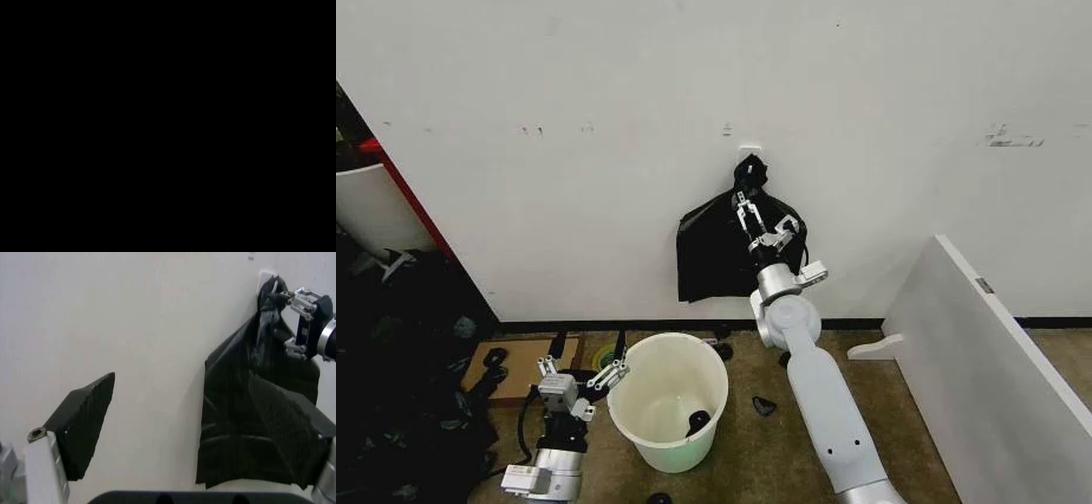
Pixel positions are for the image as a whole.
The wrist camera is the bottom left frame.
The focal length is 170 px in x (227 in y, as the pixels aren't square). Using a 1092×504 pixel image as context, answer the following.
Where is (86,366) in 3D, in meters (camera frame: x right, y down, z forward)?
(-0.206, -0.022, 0.432)

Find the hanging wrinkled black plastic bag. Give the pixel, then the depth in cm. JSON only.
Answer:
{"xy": [252, 425], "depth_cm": 48.1}

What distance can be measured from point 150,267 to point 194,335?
0.549 feet

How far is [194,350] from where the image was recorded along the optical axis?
461mm

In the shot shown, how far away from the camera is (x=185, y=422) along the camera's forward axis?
487 millimetres

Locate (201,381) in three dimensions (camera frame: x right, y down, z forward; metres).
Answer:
(0.095, 0.005, 0.476)

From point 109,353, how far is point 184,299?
0.219 m

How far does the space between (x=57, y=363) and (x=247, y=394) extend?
19.55 inches

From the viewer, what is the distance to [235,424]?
1.552 feet

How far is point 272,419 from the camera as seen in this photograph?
99 mm

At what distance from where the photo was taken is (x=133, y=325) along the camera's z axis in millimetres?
433

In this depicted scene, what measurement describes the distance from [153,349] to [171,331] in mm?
57

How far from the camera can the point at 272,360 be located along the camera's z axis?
45.4 centimetres

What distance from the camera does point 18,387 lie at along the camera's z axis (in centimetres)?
41.8

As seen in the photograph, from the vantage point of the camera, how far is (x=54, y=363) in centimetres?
42.1
